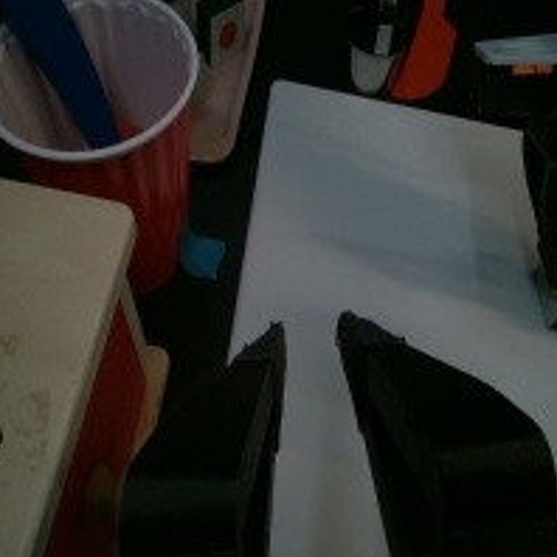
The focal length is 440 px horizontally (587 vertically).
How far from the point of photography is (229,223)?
31.1 centimetres

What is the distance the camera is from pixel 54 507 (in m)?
0.136

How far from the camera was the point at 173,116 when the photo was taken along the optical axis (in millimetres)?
203

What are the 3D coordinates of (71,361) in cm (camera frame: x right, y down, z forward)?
(-7.0, 2.1, 15.1)

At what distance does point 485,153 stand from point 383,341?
0.961 ft

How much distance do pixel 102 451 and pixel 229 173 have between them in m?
0.188

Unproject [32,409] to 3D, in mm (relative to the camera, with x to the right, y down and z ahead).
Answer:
(-79, 31, 143)

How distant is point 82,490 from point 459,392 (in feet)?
0.475

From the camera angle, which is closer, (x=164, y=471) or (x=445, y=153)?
(x=164, y=471)

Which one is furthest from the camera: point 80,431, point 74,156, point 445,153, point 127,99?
point 445,153

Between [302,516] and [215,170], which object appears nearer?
[302,516]

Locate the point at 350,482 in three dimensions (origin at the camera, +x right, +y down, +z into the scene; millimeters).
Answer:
(40, 85, 241)

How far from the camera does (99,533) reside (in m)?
0.193

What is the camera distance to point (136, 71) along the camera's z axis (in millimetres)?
262

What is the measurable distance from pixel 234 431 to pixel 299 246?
0.226m

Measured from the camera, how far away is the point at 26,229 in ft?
0.560

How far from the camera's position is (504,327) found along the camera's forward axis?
0.285 metres

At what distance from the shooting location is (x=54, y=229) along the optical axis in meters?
0.172

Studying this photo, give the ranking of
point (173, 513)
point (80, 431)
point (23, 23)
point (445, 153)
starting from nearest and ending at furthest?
1. point (173, 513)
2. point (80, 431)
3. point (23, 23)
4. point (445, 153)

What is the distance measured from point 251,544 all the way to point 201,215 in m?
0.231

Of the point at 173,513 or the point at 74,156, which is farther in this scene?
the point at 74,156

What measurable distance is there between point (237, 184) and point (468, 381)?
256 millimetres

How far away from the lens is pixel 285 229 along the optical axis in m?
0.309
